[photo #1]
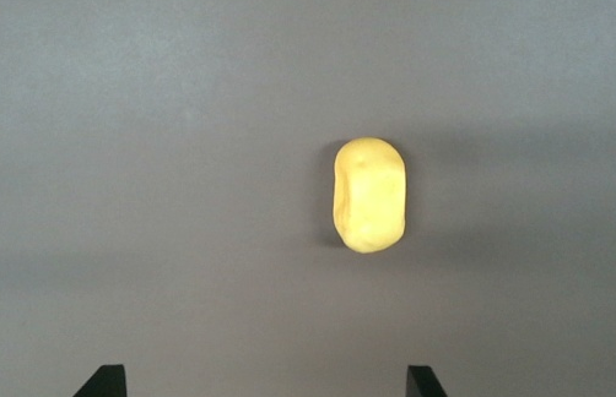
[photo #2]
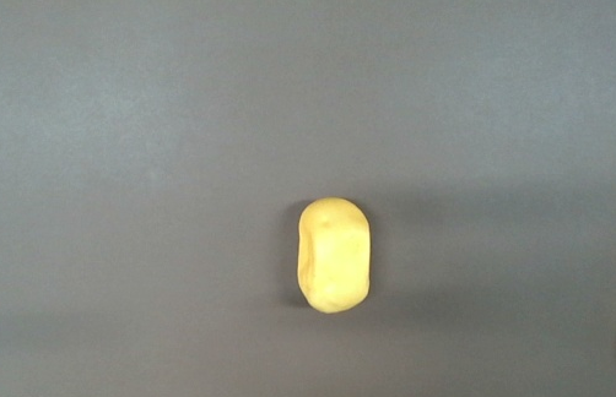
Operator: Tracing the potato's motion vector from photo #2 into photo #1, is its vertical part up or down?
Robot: up
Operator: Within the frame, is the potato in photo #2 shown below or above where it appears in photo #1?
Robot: below
